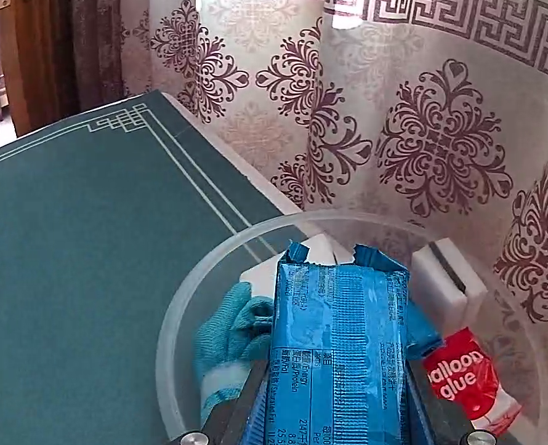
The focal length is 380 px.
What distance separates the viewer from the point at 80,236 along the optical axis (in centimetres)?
29.0

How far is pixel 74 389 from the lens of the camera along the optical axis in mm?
191

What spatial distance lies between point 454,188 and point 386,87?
11.1 centimetres

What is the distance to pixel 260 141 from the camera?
45.1 centimetres

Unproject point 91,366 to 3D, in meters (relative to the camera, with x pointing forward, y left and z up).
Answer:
(0.204, 0.117, -0.083)

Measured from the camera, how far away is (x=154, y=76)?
64.0cm

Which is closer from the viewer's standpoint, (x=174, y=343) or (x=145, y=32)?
(x=174, y=343)

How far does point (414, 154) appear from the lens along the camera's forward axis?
0.306 meters

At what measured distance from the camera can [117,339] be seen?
220 millimetres

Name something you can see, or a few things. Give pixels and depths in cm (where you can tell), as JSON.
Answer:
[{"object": "green table mat", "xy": [61, 238], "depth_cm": 28.7}, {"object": "torn blue snack packet", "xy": [339, 379], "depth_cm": 10.0}, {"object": "clear plastic bowl", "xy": [165, 349]}]

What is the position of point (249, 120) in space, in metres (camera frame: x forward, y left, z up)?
(0.431, 0.031, 0.119)

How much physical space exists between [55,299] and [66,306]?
13 millimetres

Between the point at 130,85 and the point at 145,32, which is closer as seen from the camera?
the point at 145,32

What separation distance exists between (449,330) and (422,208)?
0.504 ft

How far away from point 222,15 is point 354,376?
37.9cm

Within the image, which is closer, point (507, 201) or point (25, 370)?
point (25, 370)

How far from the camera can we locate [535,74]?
0.642ft

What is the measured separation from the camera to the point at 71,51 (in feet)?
2.694
